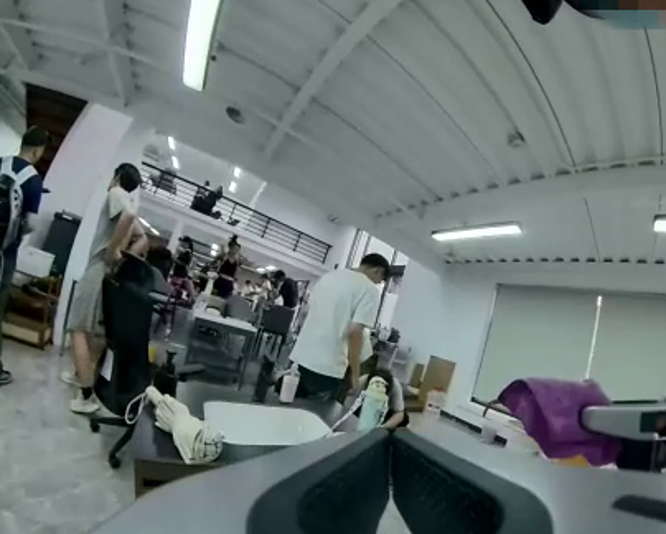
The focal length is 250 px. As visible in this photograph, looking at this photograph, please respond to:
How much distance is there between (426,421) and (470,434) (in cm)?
73.0

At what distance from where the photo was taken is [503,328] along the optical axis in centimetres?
340.9

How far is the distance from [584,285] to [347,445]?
4207mm

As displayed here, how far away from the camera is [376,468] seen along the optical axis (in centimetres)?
8.0

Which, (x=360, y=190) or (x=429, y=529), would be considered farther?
(x=360, y=190)

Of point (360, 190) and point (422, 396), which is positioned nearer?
point (360, 190)

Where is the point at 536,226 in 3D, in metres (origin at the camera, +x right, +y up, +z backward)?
(2.419, 0.585, -2.429)

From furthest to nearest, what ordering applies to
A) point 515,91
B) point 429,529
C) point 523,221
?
1. point 523,221
2. point 515,91
3. point 429,529

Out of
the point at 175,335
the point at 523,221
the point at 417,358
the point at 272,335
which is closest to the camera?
the point at 523,221

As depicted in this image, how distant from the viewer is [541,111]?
1248 mm

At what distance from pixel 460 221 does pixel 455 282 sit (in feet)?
5.881

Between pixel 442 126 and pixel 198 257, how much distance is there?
434.1 centimetres

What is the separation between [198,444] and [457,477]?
0.575 meters

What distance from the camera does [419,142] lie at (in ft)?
6.958

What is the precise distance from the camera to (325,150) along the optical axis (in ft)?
8.355

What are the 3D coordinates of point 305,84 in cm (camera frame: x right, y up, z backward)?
(-24.6, 137.7, -174.5)

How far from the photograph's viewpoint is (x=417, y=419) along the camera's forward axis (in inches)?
120.07

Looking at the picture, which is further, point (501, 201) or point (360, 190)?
point (360, 190)

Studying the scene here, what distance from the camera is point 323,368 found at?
1.307 metres

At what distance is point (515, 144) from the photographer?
5.251ft

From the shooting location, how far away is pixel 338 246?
5.069 metres

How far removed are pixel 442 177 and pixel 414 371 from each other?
11.684 ft

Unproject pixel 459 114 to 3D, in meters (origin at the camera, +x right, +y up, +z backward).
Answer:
(0.905, 1.213, -1.651)
